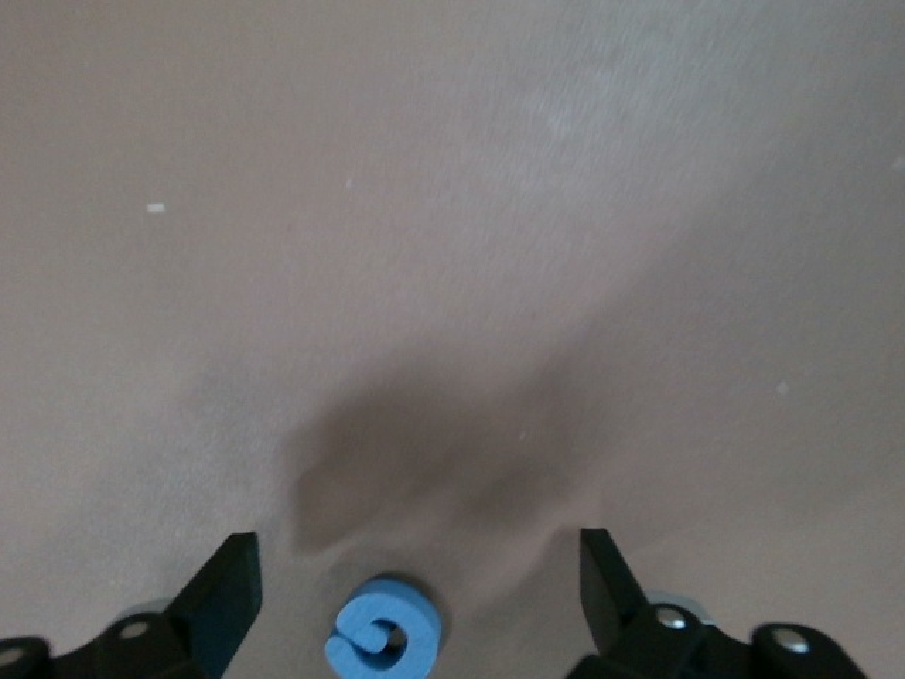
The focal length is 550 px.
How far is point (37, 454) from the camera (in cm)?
16.4
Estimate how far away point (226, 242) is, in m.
0.155
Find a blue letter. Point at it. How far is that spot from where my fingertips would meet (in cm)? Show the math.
Where the fingertips would meet: at (419, 541), depth ~ 16.4 cm
Blue letter: at (383, 631), depth ~ 15.7 cm
Forward = object depth - fingertip depth = 15.7 - 16.4 = -0.7 cm
Right of the fingertips ~ -1.0 cm
Down from the fingertips ~ 2.4 cm
Straight-line distance = sqrt(forward**2 + right**2 + down**2) = sqrt((-0.7)**2 + (-1.0)**2 + 2.4**2) = 2.7 cm
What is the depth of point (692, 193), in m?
0.147
